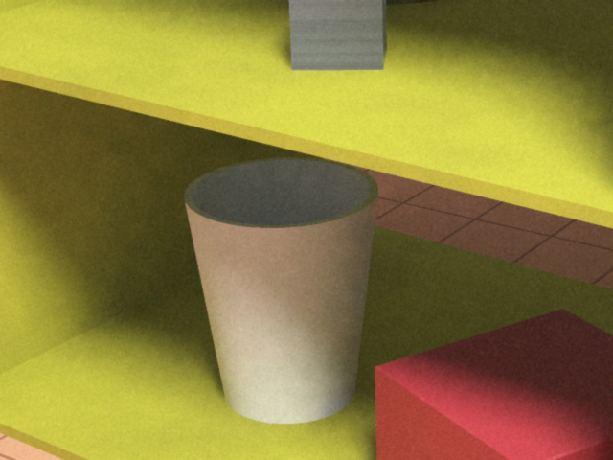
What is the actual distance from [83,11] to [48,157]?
0.07 meters

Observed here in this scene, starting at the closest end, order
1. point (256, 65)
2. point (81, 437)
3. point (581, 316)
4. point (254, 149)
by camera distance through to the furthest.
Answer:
point (256, 65)
point (81, 437)
point (581, 316)
point (254, 149)

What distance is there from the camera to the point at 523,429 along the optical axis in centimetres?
60.4

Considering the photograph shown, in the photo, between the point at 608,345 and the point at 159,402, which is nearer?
the point at 608,345

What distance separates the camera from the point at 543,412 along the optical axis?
2.018 ft

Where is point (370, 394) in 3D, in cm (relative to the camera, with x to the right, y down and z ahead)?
(2.7, 7.0, 74.4)

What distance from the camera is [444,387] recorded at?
635 millimetres

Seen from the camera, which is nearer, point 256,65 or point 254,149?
point 256,65

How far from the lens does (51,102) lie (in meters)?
0.76

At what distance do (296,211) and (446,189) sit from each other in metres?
0.24

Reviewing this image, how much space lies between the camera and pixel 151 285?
2.753 ft

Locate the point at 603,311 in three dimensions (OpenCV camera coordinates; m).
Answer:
(0.137, 0.038, 0.811)

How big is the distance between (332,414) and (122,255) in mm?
147

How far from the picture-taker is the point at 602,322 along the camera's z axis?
80.0cm

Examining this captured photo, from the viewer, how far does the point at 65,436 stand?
0.72 m

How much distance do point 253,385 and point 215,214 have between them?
75 mm

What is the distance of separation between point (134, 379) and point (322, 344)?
0.10 meters

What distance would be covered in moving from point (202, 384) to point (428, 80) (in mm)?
200

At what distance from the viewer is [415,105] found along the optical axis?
59.7 cm

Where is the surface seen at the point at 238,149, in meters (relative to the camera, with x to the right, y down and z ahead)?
(-0.033, -0.040, 0.868)

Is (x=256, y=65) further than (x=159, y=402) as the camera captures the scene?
No

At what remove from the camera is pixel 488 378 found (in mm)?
641

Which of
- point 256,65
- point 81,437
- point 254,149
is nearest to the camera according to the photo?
point 256,65
